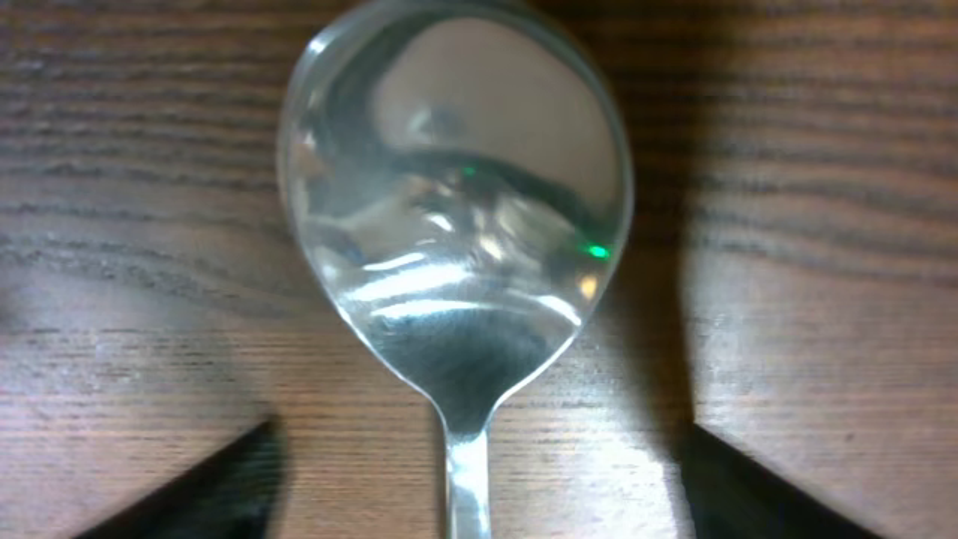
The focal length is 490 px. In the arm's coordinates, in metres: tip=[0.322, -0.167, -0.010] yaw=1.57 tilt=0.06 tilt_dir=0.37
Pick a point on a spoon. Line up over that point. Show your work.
Spoon: pixel (454, 159)
Where the gripper would land: (473, 446)
Offset right in the picture ≈ -0.002 m
Offset up in the picture ≈ 0.058 m
Picture right, in the arm's axes = (cos(yaw), sin(yaw)) = (cos(1.57), sin(1.57)) = (0.001, 1.000)
Picture up, in the arm's axes = (-sin(yaw), cos(yaw)) = (-1.000, 0.001)
Move = offset right × picture right + offset up × picture up = -0.002 × (0.001, 1.000) + 0.058 × (-1.000, 0.001) = (-0.058, -0.002) m
Target = tip + move = (0.322, -0.167) + (-0.058, -0.002) = (0.264, -0.169) m
Distance to move = √((-0.058)² + (-0.002)²) = 0.058 m
Lined up to begin with (within 0.02 m)? 0.058 ≥ 0.02, so no
